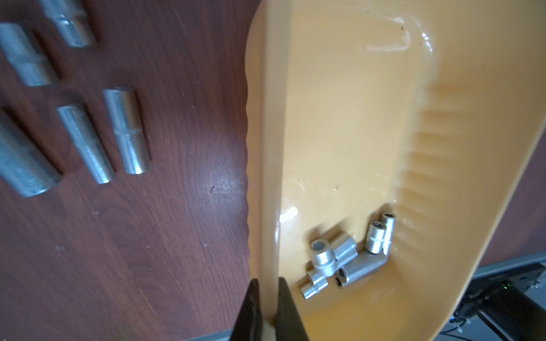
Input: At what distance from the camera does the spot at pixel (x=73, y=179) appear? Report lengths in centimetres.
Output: roughly 13.5 cm
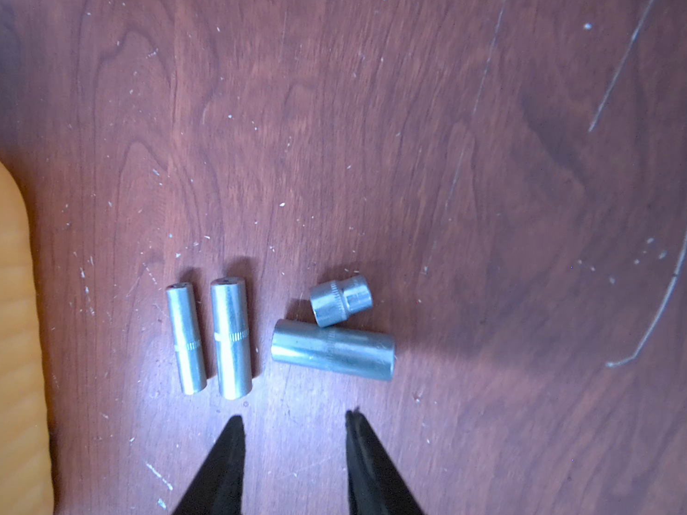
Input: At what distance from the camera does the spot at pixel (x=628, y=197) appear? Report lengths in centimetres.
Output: roughly 11.9 cm
